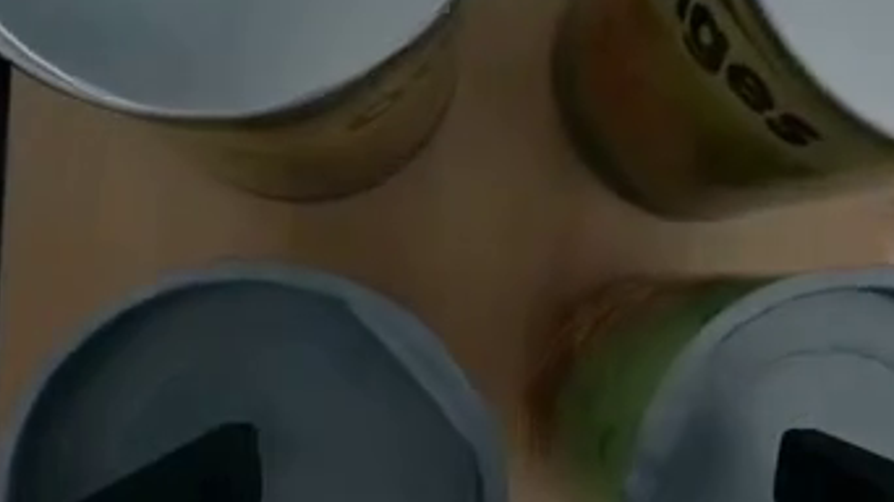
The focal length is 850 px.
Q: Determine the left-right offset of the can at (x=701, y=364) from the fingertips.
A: 2.2cm right
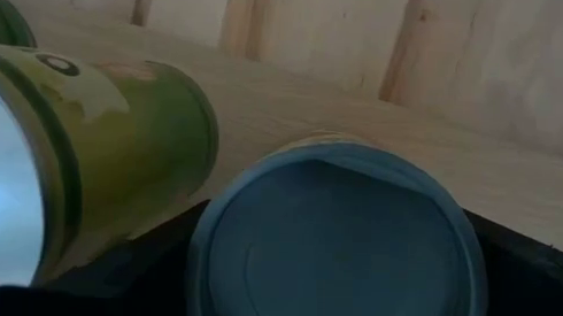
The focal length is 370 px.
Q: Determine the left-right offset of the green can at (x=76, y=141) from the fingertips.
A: 6.0cm left
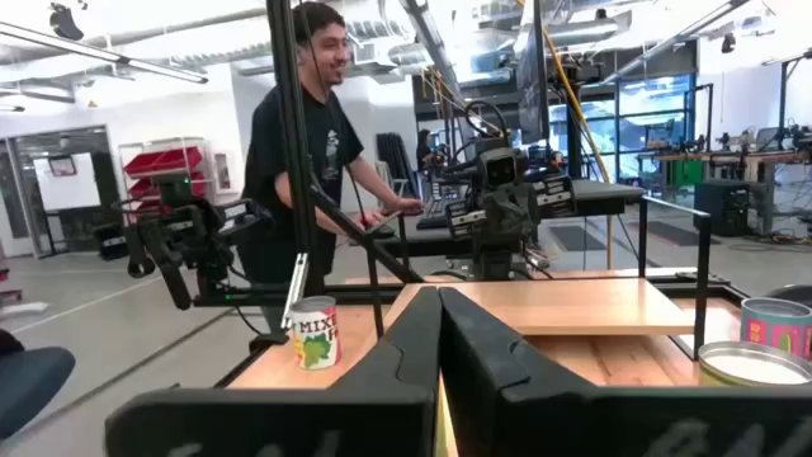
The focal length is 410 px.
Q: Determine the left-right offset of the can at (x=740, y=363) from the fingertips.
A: 32.2cm right
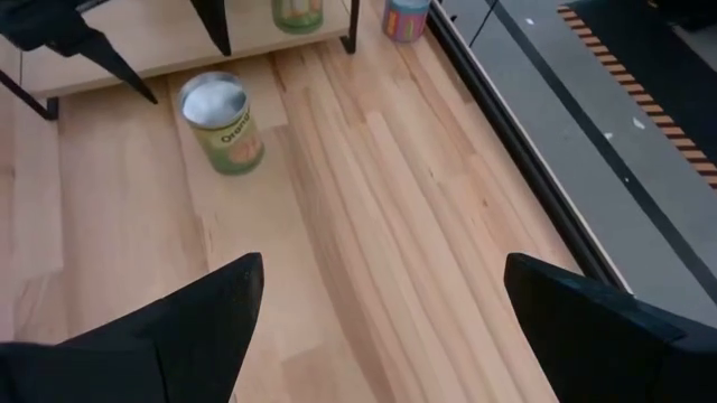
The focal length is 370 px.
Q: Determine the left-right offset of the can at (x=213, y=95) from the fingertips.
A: 15.2cm left
